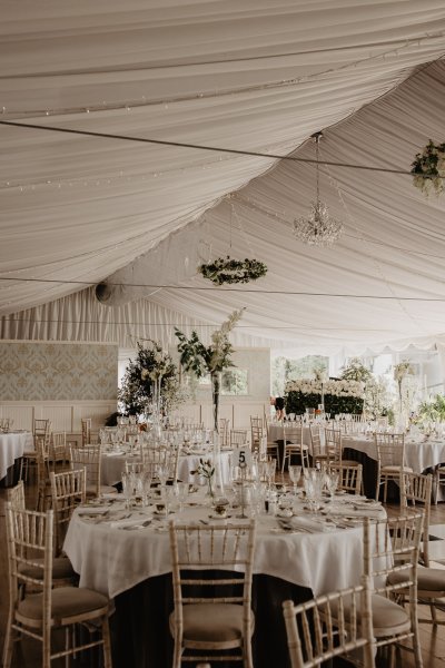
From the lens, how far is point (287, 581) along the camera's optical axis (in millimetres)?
3729

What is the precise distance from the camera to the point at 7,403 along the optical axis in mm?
14758

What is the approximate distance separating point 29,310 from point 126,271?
3579 mm

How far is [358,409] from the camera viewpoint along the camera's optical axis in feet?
44.0

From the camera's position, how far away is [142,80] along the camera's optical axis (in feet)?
10.2

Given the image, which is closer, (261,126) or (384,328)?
(261,126)

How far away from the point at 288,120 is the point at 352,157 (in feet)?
8.13

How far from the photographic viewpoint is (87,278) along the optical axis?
12.5 metres

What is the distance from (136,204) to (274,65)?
2936 mm

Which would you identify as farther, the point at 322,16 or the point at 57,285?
the point at 57,285

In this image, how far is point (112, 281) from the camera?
1404 cm

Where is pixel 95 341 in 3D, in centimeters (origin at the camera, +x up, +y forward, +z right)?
(-18, 1585, -319)

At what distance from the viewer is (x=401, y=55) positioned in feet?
13.5

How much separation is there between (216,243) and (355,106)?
235 inches

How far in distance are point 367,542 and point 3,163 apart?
2.95m

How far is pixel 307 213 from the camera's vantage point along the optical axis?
909cm

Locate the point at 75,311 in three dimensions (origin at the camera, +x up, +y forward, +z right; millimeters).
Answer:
(573, 15906, -3701)

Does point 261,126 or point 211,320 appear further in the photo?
point 211,320

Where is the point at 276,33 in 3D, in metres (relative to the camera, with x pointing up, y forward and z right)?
(1.44, 3.04, 0.26)

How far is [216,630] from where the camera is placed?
3.16m

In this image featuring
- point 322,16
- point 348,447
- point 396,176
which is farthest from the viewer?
point 348,447

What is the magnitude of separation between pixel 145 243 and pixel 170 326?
23.3 ft

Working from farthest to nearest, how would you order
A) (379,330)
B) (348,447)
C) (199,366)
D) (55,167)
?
(379,330) > (348,447) > (199,366) > (55,167)
